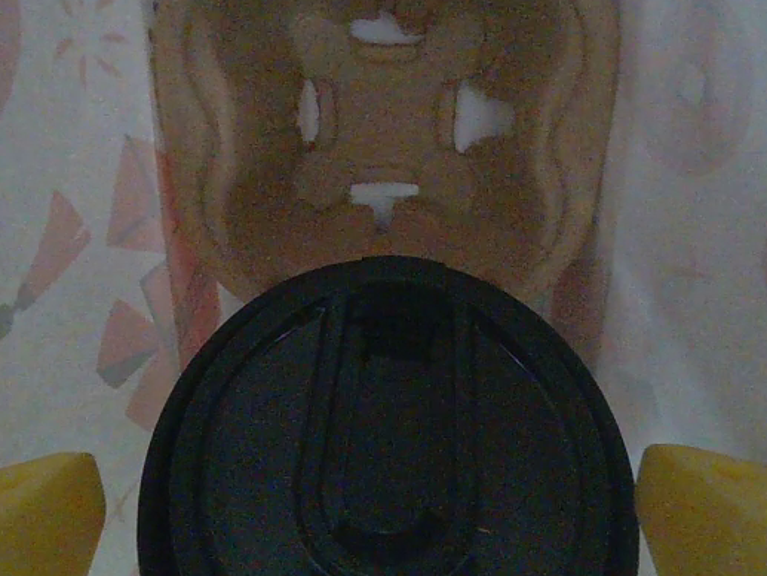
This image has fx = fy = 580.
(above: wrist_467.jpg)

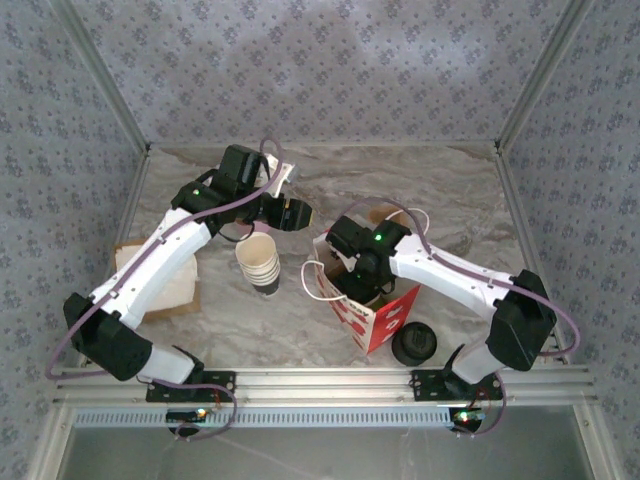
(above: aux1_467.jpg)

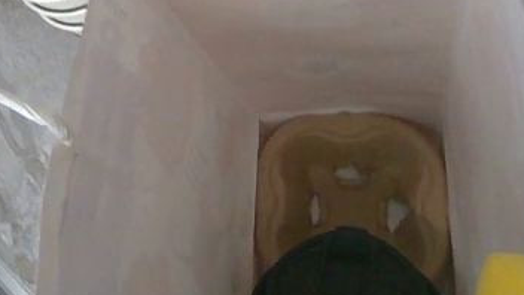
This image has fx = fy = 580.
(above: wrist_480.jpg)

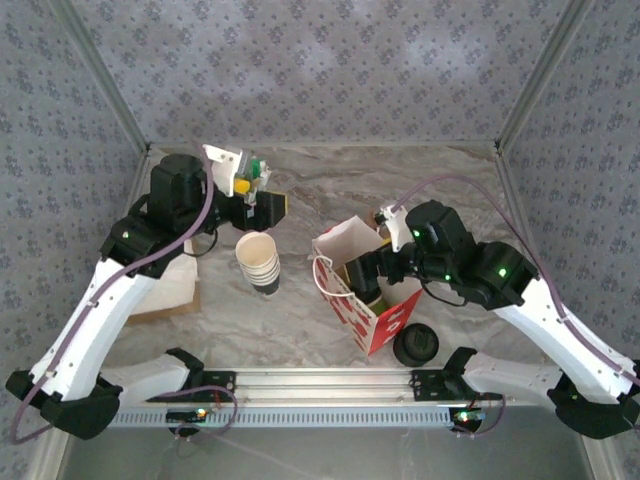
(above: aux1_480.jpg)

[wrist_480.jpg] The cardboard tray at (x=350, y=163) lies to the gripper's right.
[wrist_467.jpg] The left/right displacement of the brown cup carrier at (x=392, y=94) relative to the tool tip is 0.8 cm right.
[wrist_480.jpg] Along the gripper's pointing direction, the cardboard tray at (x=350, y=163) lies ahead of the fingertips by 24.1 cm.
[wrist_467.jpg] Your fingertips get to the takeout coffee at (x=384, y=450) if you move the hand 0.2 cm right, 0.3 cm up and 0.2 cm forward.
